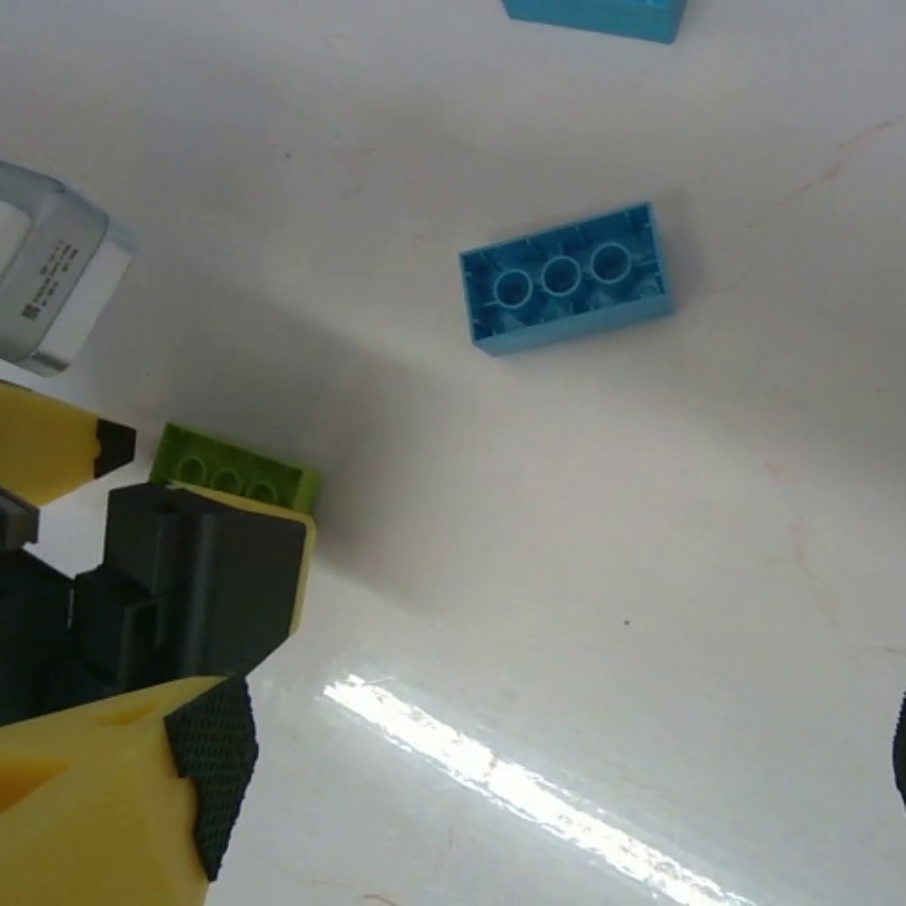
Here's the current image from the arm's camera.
Input: Which way, rightward or leftward in the camera's view, must the blue brick at pixel 582,278 be slid to knock into the green brick at pixel 193,457?
A: leftward
B: rightward
Output: A
Input: Would the green brick at pixel 193,457 be cut away before the middle if you cropped the photo bit by bit from its left side?
A: no
B: yes
Output: B
